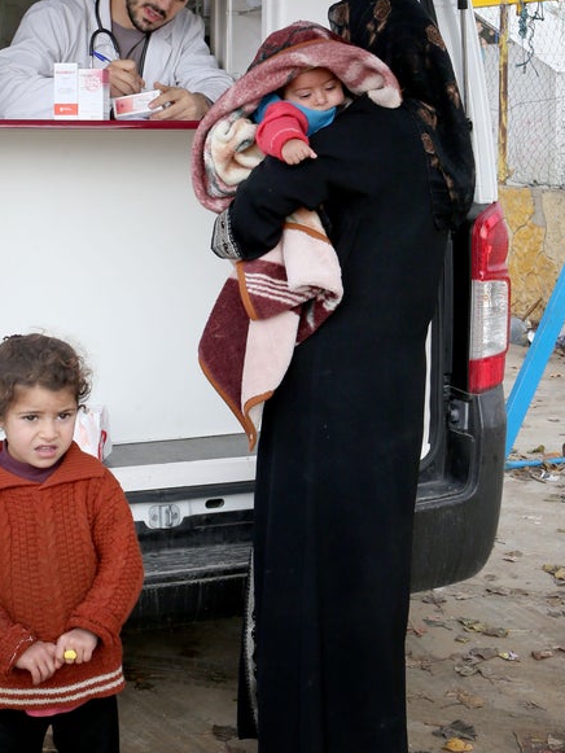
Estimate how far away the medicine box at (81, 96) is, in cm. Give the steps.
Opposite edges: (52, 92), (109, 92)
True span ≈ 16.3 cm
Apparent span = 109 - 52 = 57 px
Focal length ≈ 1390 px
Depth = focal length * true span / apparent span = 1390 * 16.3 / 57 = 397.5 cm
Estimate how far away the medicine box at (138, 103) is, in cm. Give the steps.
Opposite edges: (113, 100), (158, 97)
True span ≈ 13.4 cm
Apparent span = sqrt((158 - 113)^2 + (100 - 97)^2) = 45 px
Depth = focal length * true span / apparent span = 1390 * 13.4 / 45 = 413.9 cm
